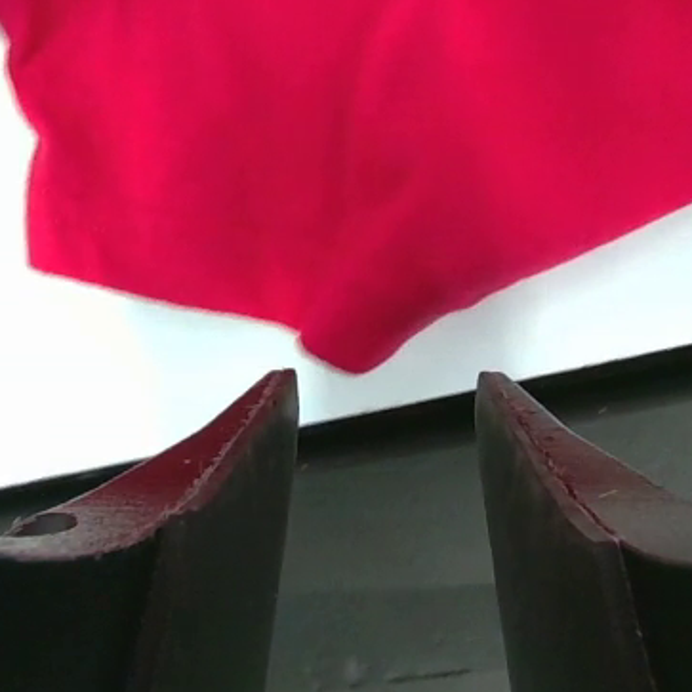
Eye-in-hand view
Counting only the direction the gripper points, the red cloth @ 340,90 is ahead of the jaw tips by 6 centimeters.
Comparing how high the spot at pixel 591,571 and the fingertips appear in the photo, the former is lower.
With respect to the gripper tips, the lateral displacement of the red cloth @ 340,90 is 1 centimeter left.
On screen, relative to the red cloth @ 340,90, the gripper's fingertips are lower.
